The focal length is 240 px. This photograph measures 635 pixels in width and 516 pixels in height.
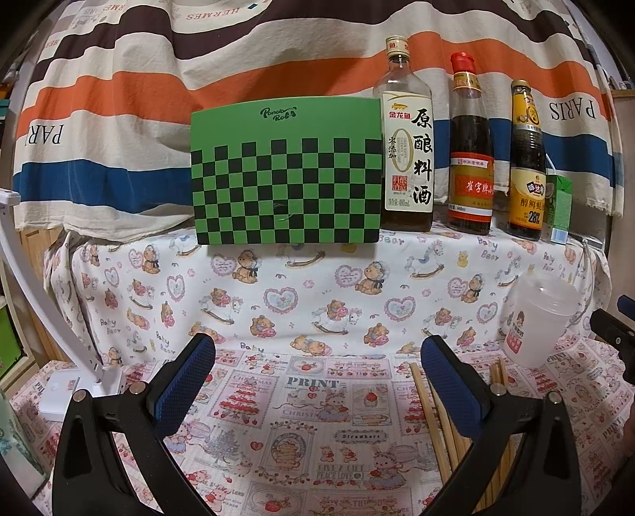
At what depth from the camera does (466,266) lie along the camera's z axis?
23.9 centimetres

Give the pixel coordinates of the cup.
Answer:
(536, 318)

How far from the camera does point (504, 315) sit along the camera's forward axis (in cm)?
26.1

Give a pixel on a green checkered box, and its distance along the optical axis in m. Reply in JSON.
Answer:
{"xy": [286, 175], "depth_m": 0.195}

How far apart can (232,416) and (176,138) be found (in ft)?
1.050

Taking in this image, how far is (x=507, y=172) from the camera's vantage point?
251 mm

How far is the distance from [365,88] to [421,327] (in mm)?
336

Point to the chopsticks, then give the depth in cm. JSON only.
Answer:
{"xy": [428, 414], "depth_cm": 17.9}

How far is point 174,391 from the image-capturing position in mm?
65

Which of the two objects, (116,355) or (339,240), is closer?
(339,240)

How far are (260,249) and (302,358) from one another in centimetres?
13.6

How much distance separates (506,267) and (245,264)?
1.028 feet

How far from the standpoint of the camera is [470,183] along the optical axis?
24.0 centimetres

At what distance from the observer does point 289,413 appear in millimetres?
194

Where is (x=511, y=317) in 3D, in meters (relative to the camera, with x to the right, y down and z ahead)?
(0.280, 0.075, 0.261)

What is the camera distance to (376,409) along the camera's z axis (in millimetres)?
196

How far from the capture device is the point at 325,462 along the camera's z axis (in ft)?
0.466

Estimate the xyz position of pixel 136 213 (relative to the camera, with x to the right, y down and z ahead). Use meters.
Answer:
(-0.247, -0.071, 0.264)

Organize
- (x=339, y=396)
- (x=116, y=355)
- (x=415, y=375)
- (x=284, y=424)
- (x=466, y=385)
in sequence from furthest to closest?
(x=116, y=355) → (x=415, y=375) → (x=339, y=396) → (x=284, y=424) → (x=466, y=385)

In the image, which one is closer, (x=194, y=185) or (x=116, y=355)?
(x=194, y=185)
